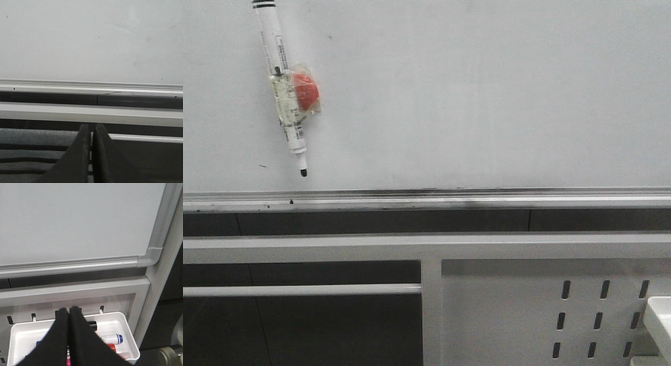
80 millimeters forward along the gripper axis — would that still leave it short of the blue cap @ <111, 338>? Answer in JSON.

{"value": true}

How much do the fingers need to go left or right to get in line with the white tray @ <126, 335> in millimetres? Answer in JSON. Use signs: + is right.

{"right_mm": 97}

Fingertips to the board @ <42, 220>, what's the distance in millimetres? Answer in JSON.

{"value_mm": 134}

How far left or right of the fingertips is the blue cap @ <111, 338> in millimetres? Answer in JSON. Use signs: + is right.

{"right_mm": 71}

